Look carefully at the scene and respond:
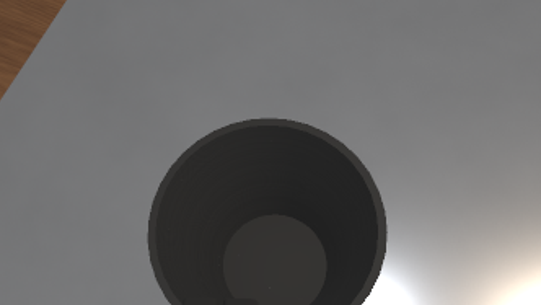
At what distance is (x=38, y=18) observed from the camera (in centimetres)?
111.8

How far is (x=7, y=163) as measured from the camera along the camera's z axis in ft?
0.910

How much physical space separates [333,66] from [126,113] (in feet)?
0.415

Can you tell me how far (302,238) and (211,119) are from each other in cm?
8.9

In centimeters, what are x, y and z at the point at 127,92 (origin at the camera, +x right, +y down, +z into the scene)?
(-8.8, -3.7, 29.2)

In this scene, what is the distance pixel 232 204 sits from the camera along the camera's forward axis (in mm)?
227

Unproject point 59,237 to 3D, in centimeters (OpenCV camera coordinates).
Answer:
(-12.0, 4.8, 25.7)

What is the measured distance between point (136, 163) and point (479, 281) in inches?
7.60

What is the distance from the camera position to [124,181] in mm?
269

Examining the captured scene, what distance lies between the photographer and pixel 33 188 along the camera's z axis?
27.0 cm

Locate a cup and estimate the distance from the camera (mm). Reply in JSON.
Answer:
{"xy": [271, 227], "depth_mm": 249}

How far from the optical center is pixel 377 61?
0.289 meters

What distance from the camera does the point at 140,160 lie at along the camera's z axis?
10.75 inches

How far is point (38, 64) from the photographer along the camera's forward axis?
30.4cm
